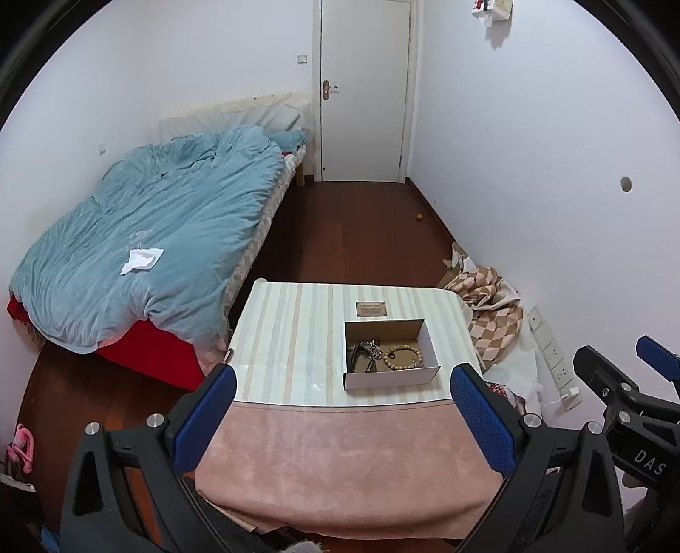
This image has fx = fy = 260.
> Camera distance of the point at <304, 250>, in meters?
1.63m
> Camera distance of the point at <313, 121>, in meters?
2.05m
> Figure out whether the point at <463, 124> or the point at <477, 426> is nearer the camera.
The point at <477, 426>
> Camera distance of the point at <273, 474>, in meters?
0.36m
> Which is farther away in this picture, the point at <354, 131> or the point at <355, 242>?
The point at <354, 131>
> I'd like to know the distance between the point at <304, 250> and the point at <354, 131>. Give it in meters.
1.42m
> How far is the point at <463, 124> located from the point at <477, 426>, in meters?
1.75m
